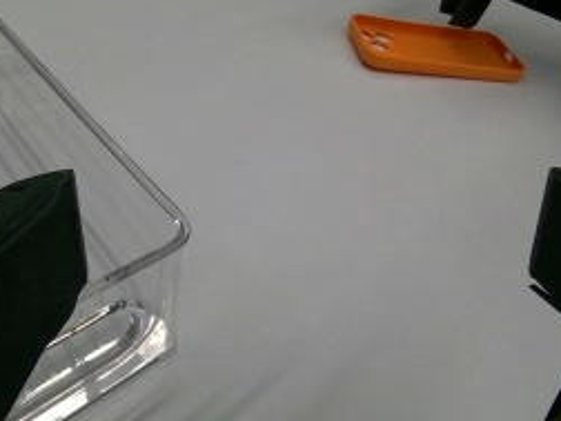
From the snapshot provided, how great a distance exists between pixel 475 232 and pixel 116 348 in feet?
0.683

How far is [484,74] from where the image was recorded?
41.2 centimetres

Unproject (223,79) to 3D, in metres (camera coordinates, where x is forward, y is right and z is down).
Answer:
(0.354, -0.042, -0.097)

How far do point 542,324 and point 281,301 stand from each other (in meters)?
0.134

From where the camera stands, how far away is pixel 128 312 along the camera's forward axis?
16.5 centimetres

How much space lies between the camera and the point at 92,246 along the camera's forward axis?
235mm

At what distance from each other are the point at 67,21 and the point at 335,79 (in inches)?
8.57

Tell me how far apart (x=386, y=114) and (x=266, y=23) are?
150 millimetres

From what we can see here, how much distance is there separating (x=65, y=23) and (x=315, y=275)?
0.289m

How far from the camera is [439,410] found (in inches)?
8.15

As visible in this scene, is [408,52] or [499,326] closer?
[499,326]

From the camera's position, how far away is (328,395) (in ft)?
0.669

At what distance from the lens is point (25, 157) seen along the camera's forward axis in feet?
0.875

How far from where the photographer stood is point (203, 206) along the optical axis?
0.867ft

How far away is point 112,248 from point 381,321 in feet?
0.437

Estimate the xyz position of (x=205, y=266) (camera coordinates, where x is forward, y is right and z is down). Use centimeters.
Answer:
(23.8, -3.7, 2.7)

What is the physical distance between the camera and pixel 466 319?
0.792ft

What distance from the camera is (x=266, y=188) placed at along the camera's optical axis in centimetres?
28.2

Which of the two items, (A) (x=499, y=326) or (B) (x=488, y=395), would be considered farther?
(A) (x=499, y=326)

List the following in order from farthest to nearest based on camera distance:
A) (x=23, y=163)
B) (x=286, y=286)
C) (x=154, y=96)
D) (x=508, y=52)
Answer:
(x=508, y=52)
(x=154, y=96)
(x=23, y=163)
(x=286, y=286)

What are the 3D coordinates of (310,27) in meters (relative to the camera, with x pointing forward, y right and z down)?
(0.433, 0.027, -0.166)

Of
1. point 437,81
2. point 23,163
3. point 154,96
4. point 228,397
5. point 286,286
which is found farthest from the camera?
point 437,81

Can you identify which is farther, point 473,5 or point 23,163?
point 473,5
